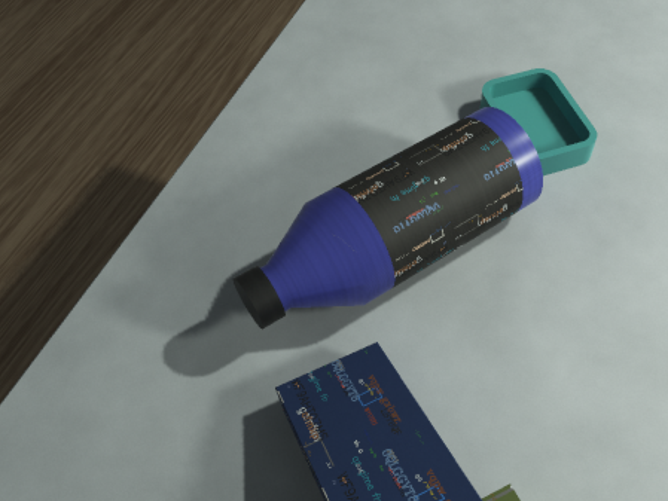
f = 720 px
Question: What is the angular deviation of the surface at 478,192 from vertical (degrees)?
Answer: 41°

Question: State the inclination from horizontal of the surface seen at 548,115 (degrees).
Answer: 0°

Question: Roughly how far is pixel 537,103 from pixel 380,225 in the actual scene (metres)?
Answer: 0.185m

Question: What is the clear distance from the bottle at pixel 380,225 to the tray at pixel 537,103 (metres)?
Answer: 0.018m

